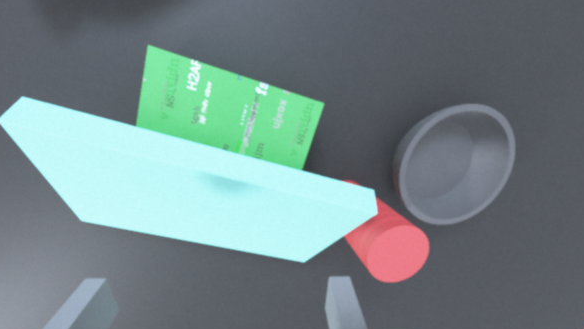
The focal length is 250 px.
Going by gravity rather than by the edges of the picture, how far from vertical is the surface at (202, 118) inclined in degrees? 90
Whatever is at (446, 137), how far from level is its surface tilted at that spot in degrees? 0
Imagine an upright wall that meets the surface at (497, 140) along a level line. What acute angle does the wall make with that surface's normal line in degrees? 75
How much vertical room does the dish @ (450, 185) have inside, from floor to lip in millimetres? 22
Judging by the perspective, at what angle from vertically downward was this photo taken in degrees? 18
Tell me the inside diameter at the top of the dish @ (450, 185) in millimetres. 80
